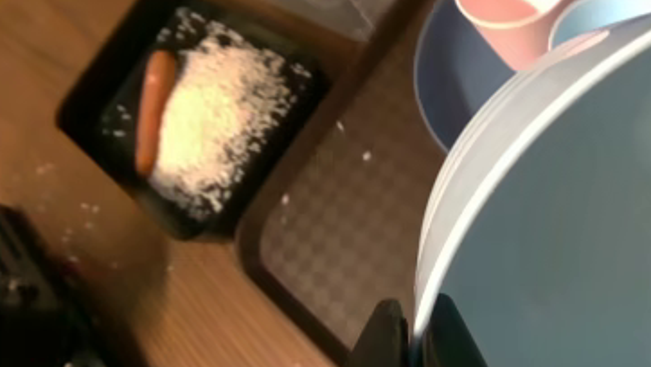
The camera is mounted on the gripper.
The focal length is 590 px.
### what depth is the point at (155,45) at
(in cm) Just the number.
63.9

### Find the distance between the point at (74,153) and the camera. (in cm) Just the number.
65.3

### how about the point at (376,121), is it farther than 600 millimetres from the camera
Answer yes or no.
No.

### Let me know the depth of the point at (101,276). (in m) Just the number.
0.568

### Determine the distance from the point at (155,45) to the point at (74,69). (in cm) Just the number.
13.2

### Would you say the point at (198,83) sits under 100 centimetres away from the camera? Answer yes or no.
Yes.

